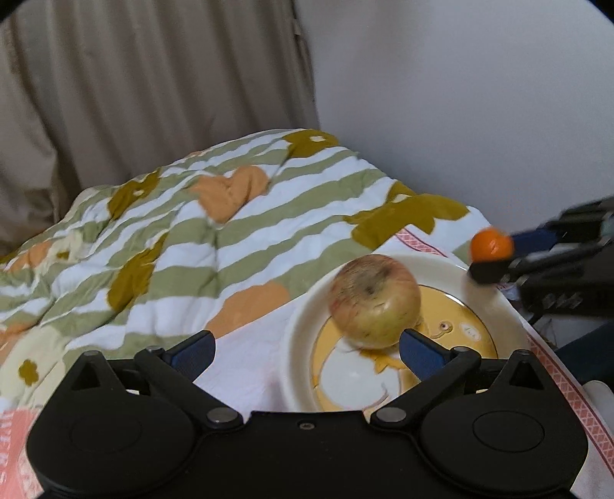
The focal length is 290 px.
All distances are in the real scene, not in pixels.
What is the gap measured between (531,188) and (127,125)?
1.381 m

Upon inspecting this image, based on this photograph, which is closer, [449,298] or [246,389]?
[246,389]

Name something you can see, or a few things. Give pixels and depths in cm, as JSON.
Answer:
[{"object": "green-striped quilt", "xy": [191, 238], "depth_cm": 59.2}, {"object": "held tangerine", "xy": [491, 243], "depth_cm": 17.7}, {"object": "yellow-red apple", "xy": [374, 301], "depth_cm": 19.3}]

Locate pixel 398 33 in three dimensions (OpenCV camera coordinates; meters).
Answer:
(0.251, -0.647, 0.565)

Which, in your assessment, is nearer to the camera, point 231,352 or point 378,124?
point 231,352

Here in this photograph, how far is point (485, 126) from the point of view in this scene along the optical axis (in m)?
0.525

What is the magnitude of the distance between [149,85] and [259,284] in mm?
975

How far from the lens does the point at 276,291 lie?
0.467m

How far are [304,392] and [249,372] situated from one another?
61 millimetres

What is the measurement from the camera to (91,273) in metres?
0.582

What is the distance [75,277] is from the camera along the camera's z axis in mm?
573

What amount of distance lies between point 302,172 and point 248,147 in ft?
1.031

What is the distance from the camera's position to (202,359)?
0.417ft

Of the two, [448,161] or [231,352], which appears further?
[448,161]

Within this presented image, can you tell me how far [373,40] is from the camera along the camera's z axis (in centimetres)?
65.3

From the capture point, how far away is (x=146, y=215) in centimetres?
73.8

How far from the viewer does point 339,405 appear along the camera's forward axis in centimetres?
19.8

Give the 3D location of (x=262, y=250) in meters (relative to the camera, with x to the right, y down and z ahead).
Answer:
(-0.097, -0.037, 0.609)
